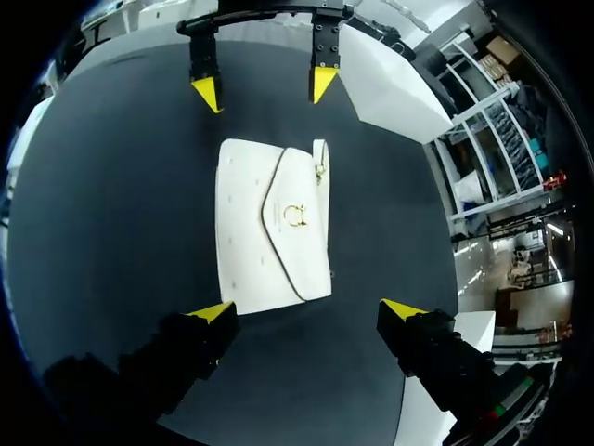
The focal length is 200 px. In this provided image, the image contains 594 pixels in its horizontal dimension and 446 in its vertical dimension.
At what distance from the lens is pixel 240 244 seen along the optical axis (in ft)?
0.64

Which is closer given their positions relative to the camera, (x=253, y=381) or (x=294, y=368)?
(x=253, y=381)

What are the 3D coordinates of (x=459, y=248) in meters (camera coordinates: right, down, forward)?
(1.953, 0.231, 1.939)

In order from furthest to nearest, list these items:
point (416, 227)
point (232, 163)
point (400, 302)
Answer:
point (416, 227) > point (400, 302) > point (232, 163)

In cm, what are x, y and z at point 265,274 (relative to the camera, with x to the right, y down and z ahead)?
(-4.2, 4.6, 19.9)

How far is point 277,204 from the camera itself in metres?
0.22

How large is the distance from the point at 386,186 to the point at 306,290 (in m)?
0.30

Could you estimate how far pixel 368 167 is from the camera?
1.257 feet

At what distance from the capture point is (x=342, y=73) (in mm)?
432

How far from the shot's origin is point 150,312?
176 mm

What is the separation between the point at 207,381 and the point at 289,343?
0.13 metres

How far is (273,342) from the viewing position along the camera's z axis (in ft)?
0.77

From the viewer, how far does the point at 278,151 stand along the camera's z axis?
235 mm

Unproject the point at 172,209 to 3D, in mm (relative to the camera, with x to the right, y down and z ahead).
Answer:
(-179, -28, 218)

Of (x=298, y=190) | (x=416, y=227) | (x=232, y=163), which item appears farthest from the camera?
(x=416, y=227)

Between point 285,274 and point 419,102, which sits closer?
point 285,274

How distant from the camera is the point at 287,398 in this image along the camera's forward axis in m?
0.22

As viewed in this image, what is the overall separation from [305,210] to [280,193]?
3.6 cm

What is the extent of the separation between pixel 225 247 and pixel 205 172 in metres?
0.13

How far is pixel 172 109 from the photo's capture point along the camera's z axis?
0.773 feet

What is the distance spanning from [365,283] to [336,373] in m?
0.16

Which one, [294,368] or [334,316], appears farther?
[334,316]

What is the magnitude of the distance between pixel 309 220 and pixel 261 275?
85 millimetres
